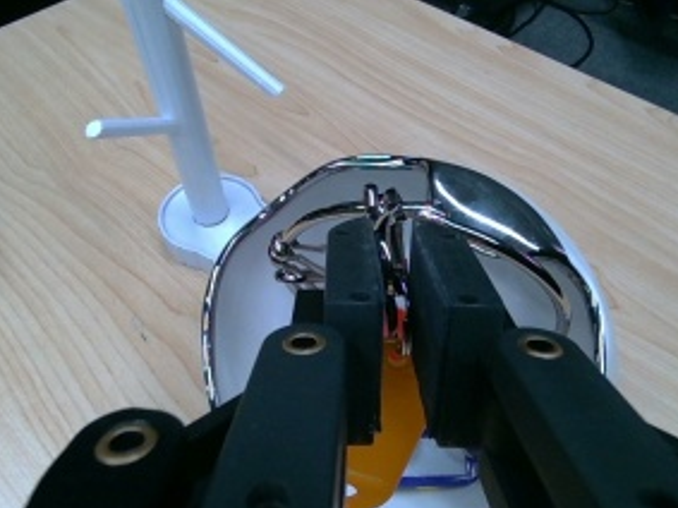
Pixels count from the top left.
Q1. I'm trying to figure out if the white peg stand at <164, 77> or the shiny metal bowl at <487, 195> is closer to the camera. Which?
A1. The shiny metal bowl

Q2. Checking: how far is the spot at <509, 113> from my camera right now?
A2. About 35.8 cm

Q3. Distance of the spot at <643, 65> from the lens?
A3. About 143.2 cm

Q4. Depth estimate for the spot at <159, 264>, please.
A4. About 29.0 cm

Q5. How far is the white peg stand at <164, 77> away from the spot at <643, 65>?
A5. About 159.8 cm

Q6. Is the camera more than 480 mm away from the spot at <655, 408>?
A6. No

